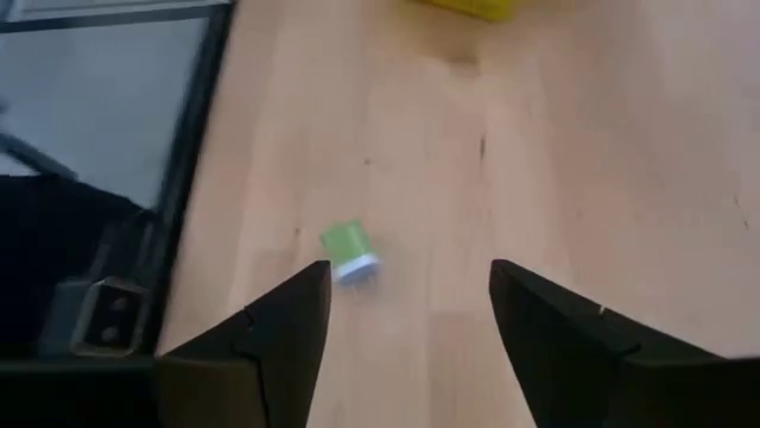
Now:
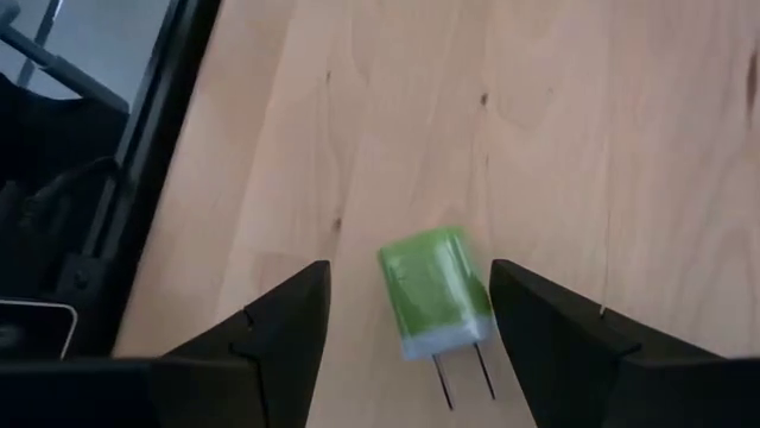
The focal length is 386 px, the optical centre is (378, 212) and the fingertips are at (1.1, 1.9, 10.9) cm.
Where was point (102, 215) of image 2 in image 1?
[148, 245]
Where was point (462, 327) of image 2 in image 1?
[359, 259]
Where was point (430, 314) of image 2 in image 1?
[345, 255]
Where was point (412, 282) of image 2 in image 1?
[337, 244]
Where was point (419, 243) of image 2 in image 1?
[339, 227]
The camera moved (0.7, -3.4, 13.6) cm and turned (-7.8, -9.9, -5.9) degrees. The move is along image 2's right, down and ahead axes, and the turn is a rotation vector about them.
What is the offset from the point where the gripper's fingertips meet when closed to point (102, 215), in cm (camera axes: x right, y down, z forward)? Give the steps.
Match in image 1: (148, 245)
Lens distortion: small
Without the rotation = (148, 245) rotated by (7.8, 9.9, 5.9) degrees = (231, 173)
Shift in x = 231 - 102 = 129 px
Pixels from centre = 231 - 378 = -147 px
Depth = (focal length × move right - pixels from centre × move ahead) / shift = (386 × 0.7 - (-147) × 13.6) / 129 = (270.2 - (-1999.2)) / 129 = 2269.4 / 129 = 17.6 cm
Right of the camera = (x - centre x) × depth / focal length = (102 - 378) × 17.6 / 386 = -12.6 cm
Down from the camera = (y - centre y) × depth / focal length = (215 - 212) × 17.6 / 386 = 0.1 cm
From the fingertips = (right, down, depth) - fingertips = (-12.6, 0.1, 17.6) - (1.1, 1.9, 10.9) = (-13.7, -1.8, 6.7) cm
Would the fingertips close on that exact spot? no
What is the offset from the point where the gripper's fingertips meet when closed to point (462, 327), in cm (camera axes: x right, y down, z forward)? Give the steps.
Match in image 1: (359, 259)
Lens distortion: small
Without the rotation = (359, 259) rotated by (7.8, 9.9, 5.9) degrees = (424, 208)
Shift in y = 208 - 327 = -119 px
Pixels from centre = 208 - 212 = -4 px
Depth = (focal length × move down - pixels from centre × move ahead) / shift = (386 × (-3.4) - (-4) × 13.6) / (-119) = (-1312.4 - (-54.4)) / (-119) = -1258 / (-119) = 10.6 cm
Right of the camera = (x - centre x) × depth / focal length = (462 - 378) × 10.6 / 386 = 2.3 cm
Down from the camera = (y - centre y) × depth / focal length = (327 - 212) × 10.6 / 386 = 3.2 cm
From the fingertips = (right, down, depth) - fingertips = (2.3, 3.2, 10.6) - (1.1, 1.9, 10.9) = (1.2, 1.3, -0.3) cm
Would the fingertips close on that exact spot? maybe
